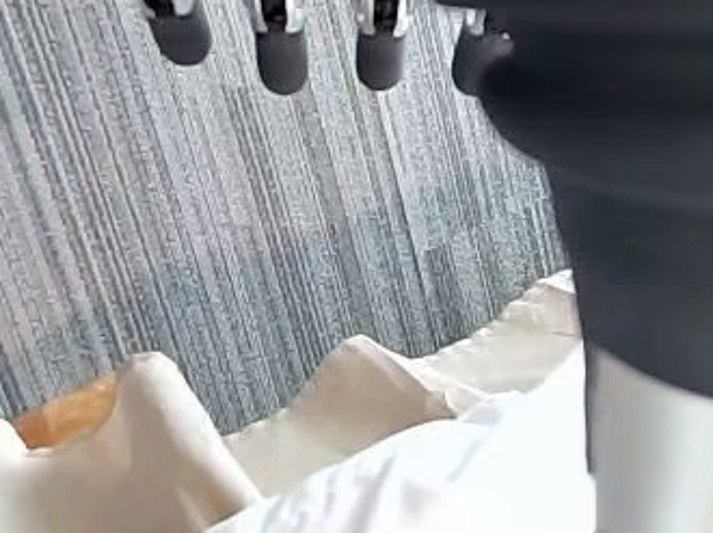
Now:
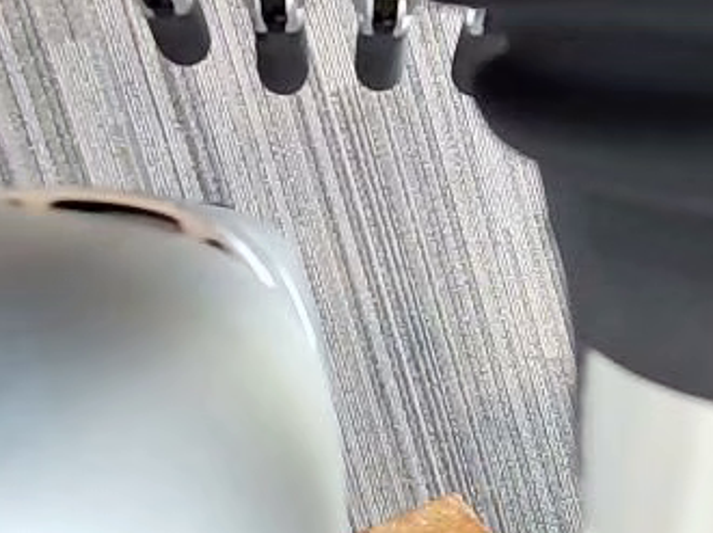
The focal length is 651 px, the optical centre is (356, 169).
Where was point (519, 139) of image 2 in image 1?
on the gripper
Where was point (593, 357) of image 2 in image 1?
on the gripper
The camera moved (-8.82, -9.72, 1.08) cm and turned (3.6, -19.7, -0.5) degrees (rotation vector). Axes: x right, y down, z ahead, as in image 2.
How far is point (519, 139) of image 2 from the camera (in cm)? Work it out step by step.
Match in image 1: it moves with the camera, so can't triangulate
Depth: about 6.2 cm
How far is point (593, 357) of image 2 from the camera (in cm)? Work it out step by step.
Match in image 1: it moves with the camera, so can't triangulate
Depth: about 6.5 cm
